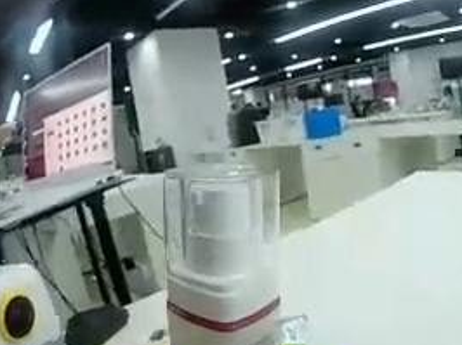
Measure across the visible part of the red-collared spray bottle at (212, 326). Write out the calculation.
True size: about 3.1 cm
Edge pixels: (169, 326), (275, 326)
Size in the image = 275 - 169 = 106 px
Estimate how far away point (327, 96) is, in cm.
504.3
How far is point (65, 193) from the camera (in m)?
0.554
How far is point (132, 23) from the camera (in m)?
4.398
